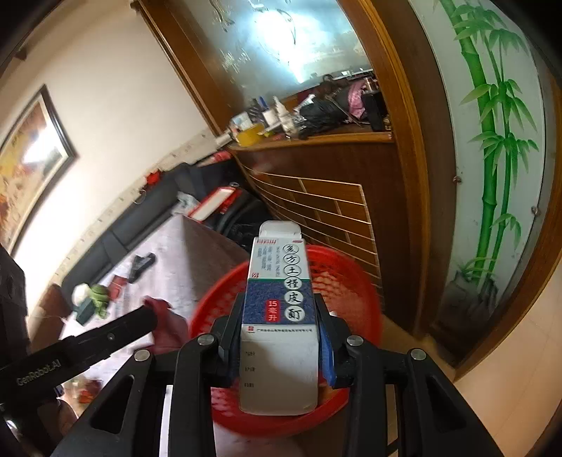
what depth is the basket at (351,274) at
199 millimeters.
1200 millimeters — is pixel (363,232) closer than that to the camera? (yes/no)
Yes.
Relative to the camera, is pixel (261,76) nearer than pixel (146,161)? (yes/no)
Yes.
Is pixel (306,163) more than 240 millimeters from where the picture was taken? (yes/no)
Yes.
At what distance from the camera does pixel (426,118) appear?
220 millimeters.
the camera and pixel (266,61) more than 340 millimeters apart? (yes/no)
Yes.
